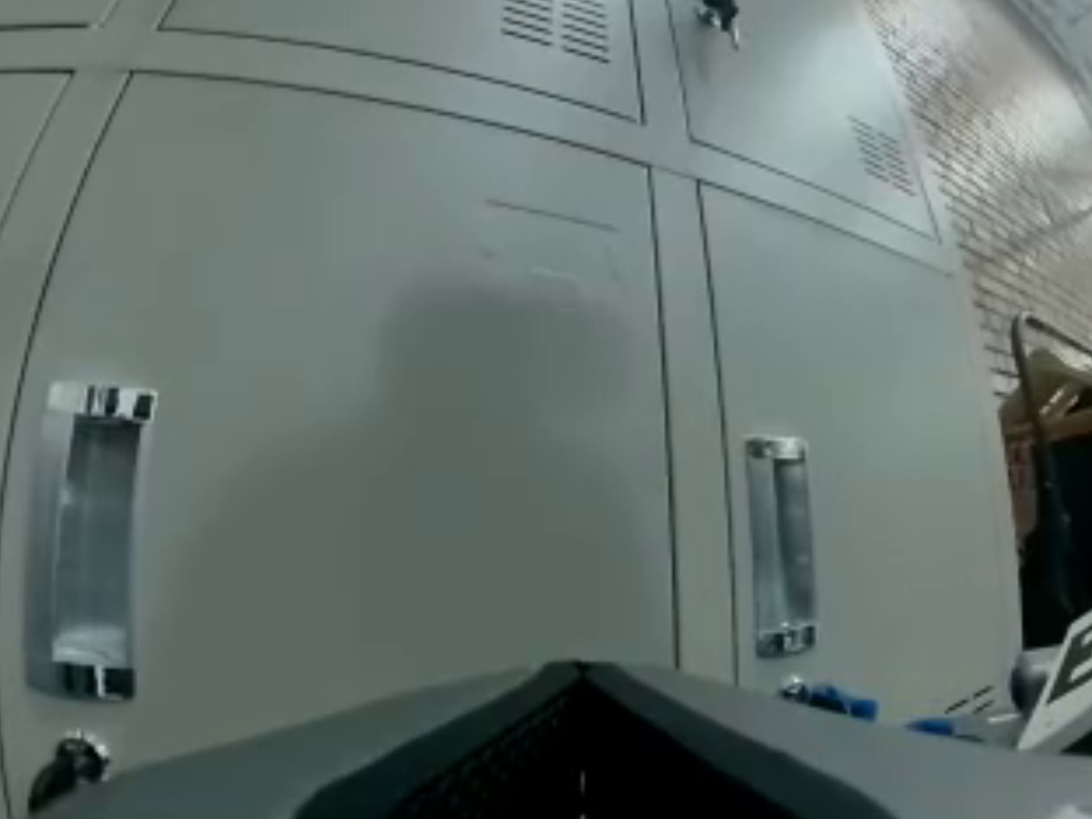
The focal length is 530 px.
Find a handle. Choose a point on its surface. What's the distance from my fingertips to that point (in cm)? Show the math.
Where the fingertips would meet: pixel (623, 657), depth ≈ 11.0 cm
Handle: pixel (782, 547), depth ≈ 24.7 cm
Ahead = object depth - fingertip depth = 24.7 - 11.0 = 13.7 cm
Right of the fingertips ≈ 8.8 cm
Down from the fingertips ≈ 1.2 cm
Straight-line distance = √(ahead² + right² + down²) = √(13.7² + 8.8² + 1.2²) = 16.3 cm
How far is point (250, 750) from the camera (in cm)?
6.4
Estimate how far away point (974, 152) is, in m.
1.881
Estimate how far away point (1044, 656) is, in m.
0.163
